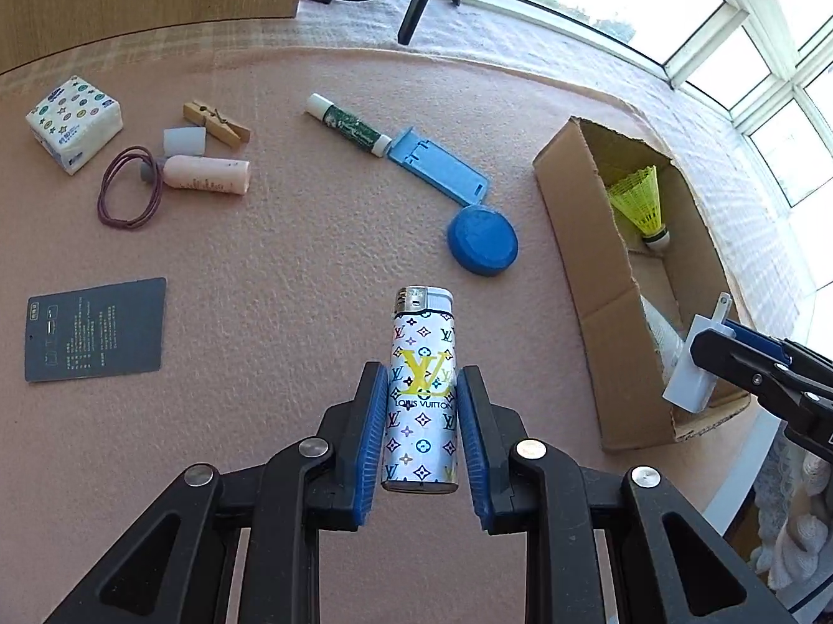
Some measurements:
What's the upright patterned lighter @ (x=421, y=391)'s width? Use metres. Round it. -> 0.02 metres
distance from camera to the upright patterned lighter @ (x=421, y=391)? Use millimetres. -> 108 millimetres
